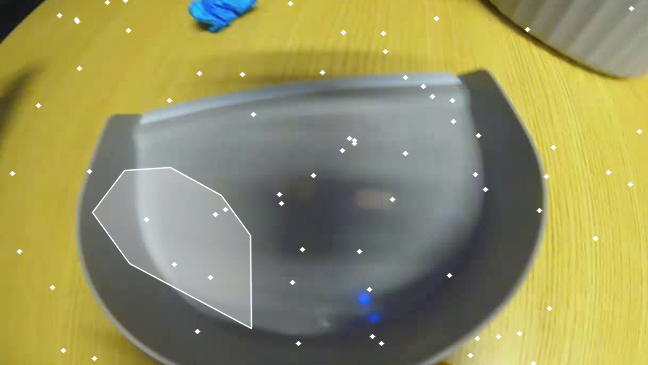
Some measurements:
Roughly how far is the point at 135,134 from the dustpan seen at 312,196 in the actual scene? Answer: Roughly 11 cm.
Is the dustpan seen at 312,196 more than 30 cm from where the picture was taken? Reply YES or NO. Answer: NO.
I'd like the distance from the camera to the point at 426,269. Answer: Roughly 14 cm.
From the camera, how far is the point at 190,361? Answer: Roughly 9 cm.
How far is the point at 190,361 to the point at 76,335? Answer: Roughly 11 cm.
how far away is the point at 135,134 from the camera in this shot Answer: Roughly 18 cm.
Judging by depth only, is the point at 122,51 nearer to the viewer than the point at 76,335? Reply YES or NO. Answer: NO.
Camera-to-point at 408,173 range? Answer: Roughly 16 cm.
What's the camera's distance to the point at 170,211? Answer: Roughly 16 cm.
